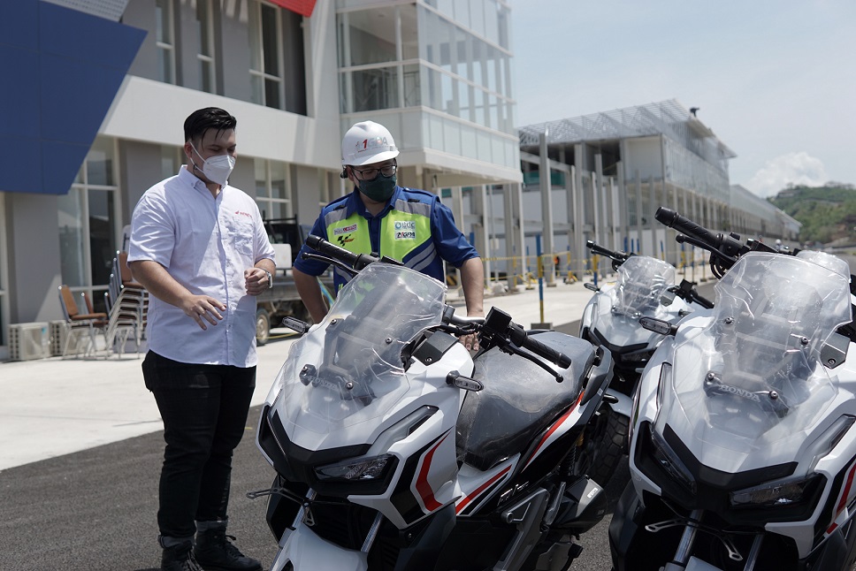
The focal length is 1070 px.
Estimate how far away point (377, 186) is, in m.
3.658
